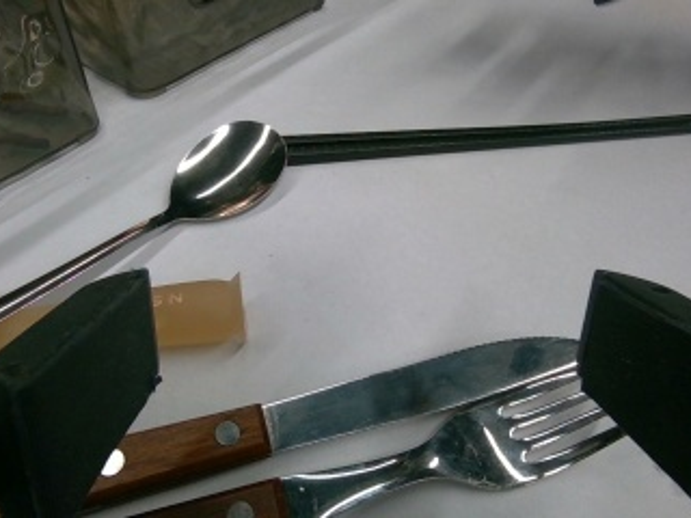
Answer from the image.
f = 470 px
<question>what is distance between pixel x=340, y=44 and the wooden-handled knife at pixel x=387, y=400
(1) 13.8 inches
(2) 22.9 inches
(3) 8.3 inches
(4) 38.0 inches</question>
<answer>3</answer>
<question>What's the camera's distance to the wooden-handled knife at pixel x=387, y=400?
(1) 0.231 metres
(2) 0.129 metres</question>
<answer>2</answer>
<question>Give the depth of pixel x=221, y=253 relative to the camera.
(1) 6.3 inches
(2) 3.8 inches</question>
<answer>1</answer>
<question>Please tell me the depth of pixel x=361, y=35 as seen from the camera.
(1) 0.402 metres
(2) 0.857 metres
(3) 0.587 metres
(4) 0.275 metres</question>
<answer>4</answer>
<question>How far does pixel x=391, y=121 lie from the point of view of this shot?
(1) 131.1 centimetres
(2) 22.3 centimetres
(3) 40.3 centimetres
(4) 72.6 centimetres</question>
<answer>2</answer>
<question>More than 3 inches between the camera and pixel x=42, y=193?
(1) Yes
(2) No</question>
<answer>1</answer>
